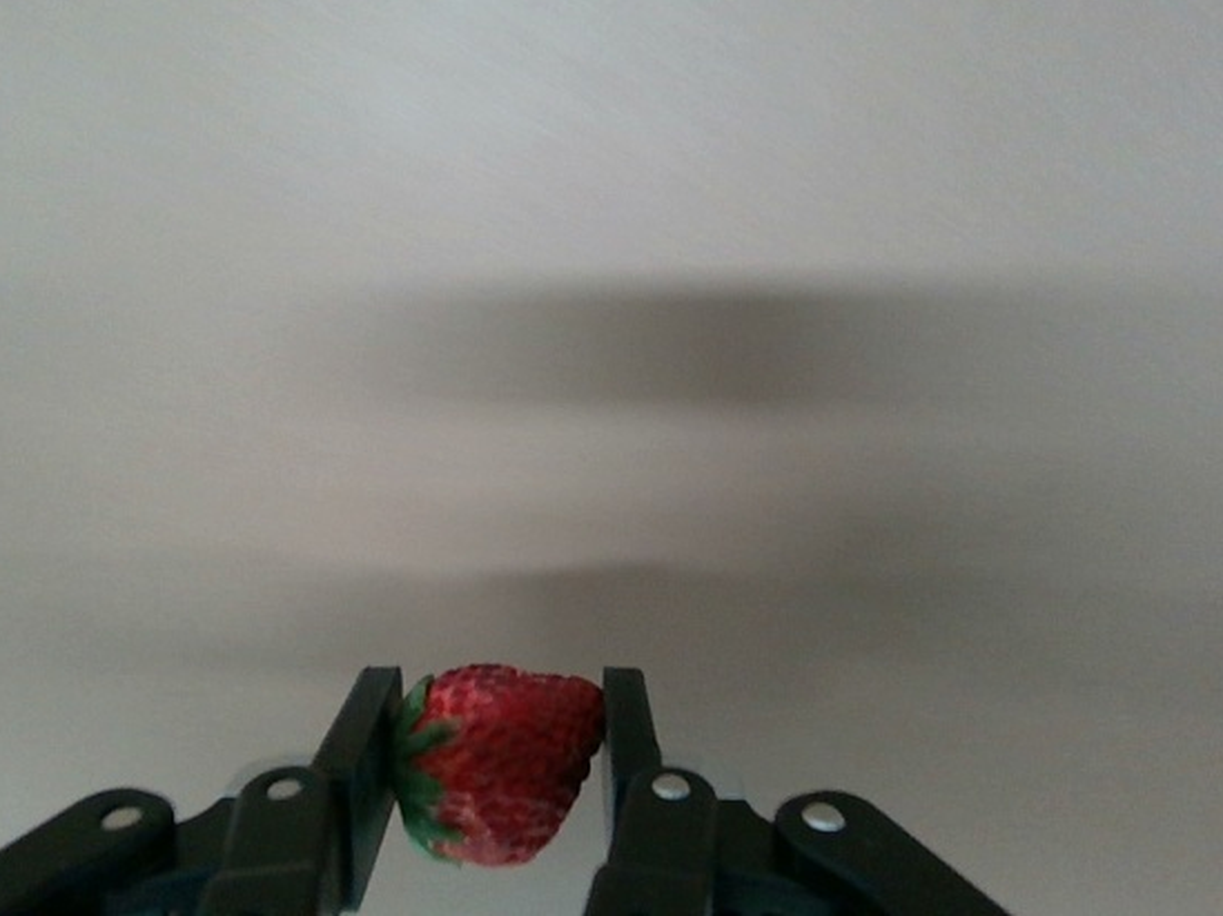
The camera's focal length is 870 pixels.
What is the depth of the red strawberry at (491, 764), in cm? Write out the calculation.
Physical span ≈ 3.1 cm
Opposite edges: (395, 754), (585, 775)
Apparent span = √((585 - 395)² + (775 - 754)²) = 191 px
Depth = focal length · physical span / apparent span = 870 · 3.1 / 191 = 14.1 cm
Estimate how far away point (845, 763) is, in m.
0.231
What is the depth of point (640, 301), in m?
0.209
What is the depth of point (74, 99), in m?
0.210
